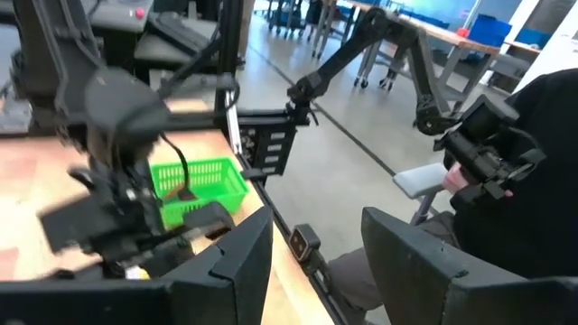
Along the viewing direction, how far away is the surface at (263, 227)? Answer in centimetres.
The surface at (263, 227) lies at roughly 8.7 centimetres from the camera.
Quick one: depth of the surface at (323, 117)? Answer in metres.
The camera sees the surface at (323, 117) at a depth of 3.072 metres.
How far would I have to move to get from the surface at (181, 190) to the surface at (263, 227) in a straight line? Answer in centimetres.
Between the surface at (181, 190) and the surface at (263, 227), the distance is 48.6 centimetres.
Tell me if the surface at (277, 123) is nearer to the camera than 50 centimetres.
No
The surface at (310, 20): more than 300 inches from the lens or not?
No
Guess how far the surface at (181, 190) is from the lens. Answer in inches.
Measured from the camera, the surface at (181, 190) is 21.0 inches away.
